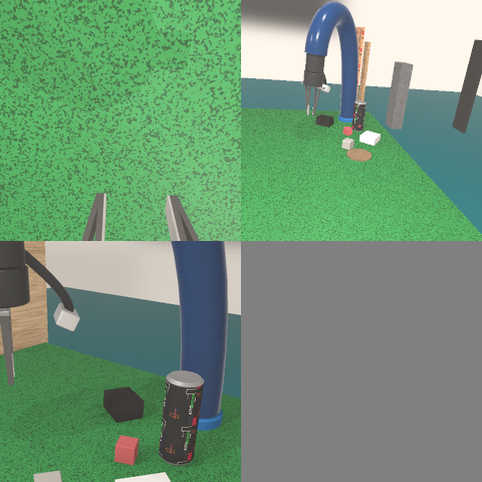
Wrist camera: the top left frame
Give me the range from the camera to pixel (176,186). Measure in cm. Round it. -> approximately 24 cm
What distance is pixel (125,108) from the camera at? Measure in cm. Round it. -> approximately 21 cm
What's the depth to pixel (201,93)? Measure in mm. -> approximately 197 mm
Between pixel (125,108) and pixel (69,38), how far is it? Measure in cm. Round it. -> approximately 6 cm
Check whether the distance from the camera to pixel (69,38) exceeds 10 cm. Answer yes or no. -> yes
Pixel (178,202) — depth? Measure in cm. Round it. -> approximately 10 cm
